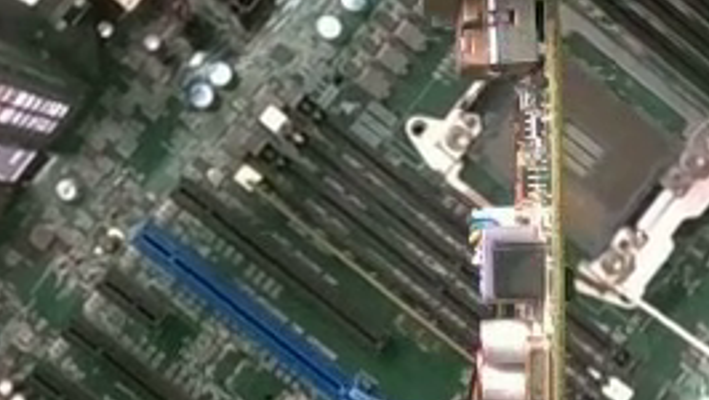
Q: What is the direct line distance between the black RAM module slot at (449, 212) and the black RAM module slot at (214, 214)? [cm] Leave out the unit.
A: 8.0
